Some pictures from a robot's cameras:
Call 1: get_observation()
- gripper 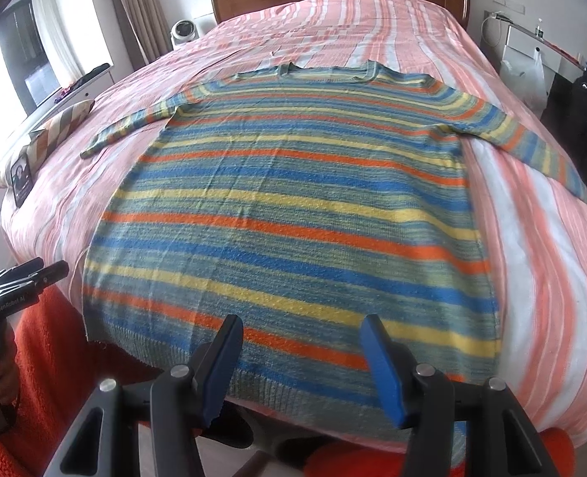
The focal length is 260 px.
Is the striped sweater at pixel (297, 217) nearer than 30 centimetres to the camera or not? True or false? true
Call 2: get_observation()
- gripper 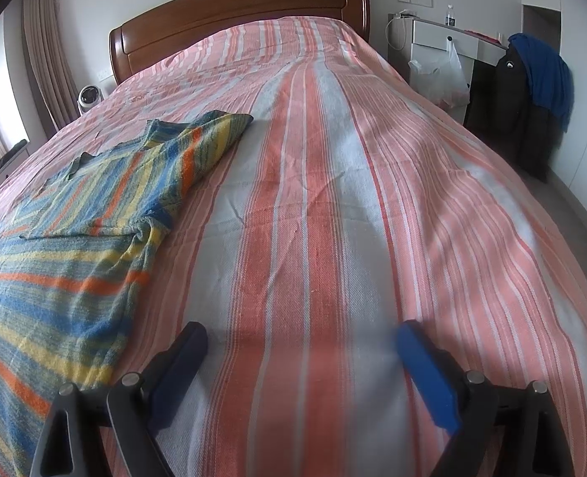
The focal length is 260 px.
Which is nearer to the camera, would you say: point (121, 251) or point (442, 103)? point (121, 251)
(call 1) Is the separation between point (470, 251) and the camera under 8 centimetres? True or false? false
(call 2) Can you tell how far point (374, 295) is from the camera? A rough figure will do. roughly 10 centimetres
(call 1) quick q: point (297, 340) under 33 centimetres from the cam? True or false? true
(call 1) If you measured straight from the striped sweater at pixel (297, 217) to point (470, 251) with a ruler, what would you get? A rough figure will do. roughly 13 centimetres
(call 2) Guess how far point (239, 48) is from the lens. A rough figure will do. roughly 100 centimetres
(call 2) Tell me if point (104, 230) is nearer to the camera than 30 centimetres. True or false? true
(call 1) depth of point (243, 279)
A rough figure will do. roughly 17 centimetres
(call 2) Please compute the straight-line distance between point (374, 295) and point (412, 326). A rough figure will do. roughly 2 centimetres
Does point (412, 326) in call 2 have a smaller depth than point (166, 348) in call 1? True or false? true
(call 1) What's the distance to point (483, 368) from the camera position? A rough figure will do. roughly 11 centimetres
